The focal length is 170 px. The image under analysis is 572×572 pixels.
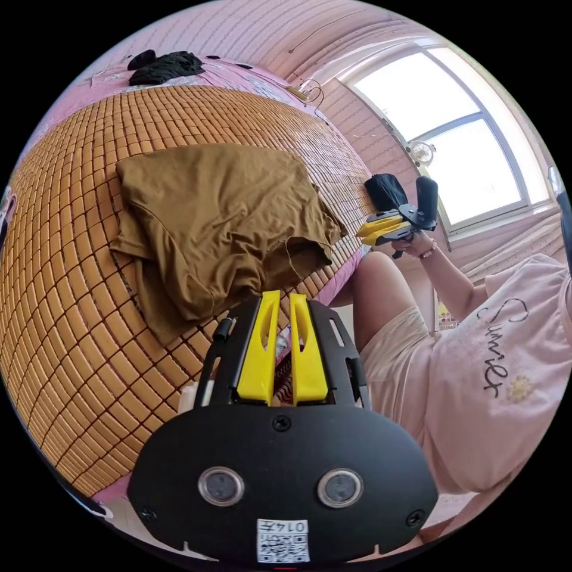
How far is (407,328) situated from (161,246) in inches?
18.98

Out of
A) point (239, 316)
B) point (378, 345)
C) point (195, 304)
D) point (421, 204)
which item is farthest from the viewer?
point (378, 345)

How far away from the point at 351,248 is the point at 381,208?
1.590 ft

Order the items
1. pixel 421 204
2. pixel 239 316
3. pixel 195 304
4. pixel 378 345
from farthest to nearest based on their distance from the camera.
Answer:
pixel 378 345, pixel 421 204, pixel 195 304, pixel 239 316

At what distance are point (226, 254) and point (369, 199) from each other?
77.4 cm

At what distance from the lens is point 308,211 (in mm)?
351

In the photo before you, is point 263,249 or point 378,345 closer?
point 263,249

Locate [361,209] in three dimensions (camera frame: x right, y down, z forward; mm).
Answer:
(292, -325, 589)

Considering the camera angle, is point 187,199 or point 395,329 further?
point 395,329

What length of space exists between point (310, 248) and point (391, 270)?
29.7 cm

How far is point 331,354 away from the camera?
75 mm

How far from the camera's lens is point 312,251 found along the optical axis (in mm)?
324

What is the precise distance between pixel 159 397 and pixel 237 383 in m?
0.17

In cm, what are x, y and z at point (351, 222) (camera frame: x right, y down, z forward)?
(19.7, -21.6, 48.5)

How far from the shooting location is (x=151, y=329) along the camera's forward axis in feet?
0.48

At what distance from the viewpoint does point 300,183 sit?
0.37m

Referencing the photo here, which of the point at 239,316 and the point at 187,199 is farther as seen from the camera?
the point at 187,199

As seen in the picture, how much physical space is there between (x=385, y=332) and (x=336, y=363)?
0.35 metres

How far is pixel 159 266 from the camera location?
6.00 inches

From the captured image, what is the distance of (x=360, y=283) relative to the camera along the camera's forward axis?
0.48 m

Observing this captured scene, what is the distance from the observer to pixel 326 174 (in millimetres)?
479

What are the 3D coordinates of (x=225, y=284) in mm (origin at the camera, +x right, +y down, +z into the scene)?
(-82, -8, 207)

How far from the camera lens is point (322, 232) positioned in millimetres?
366
